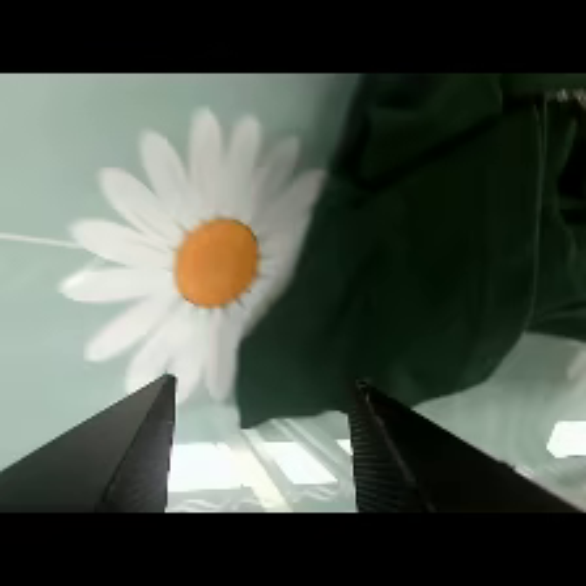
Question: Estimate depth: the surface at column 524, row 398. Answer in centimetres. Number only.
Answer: 38.9

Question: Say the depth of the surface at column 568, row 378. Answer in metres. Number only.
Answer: 0.407

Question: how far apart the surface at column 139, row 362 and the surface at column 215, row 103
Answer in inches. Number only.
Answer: 4.1

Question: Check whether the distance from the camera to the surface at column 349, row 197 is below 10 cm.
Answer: no

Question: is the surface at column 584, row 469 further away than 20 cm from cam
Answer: yes

